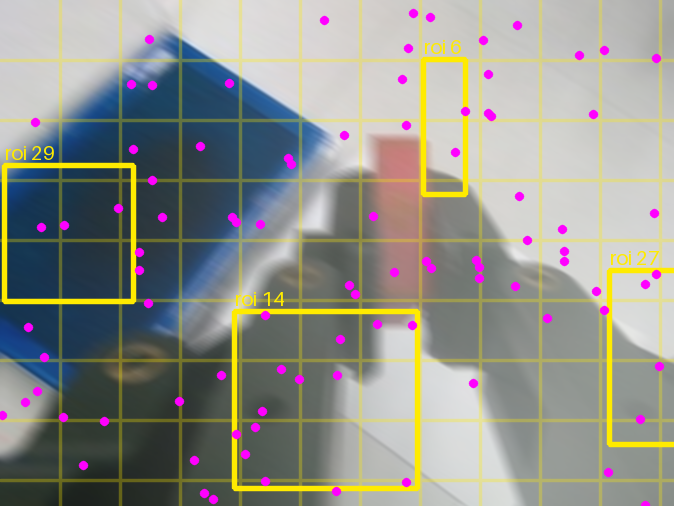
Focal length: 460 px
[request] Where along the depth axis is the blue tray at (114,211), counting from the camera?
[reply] 171 mm.
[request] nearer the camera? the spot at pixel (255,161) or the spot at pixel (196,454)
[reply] The spot at pixel (196,454).
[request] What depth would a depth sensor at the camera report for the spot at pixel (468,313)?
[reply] 87 mm.
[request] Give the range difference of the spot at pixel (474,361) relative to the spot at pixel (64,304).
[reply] -67 mm.
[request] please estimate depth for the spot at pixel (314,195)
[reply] 199 mm.
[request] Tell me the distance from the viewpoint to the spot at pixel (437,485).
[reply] 165 mm.
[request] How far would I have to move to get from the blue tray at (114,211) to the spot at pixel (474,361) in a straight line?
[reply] 140 mm.
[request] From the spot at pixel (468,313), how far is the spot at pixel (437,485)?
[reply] 108 mm.
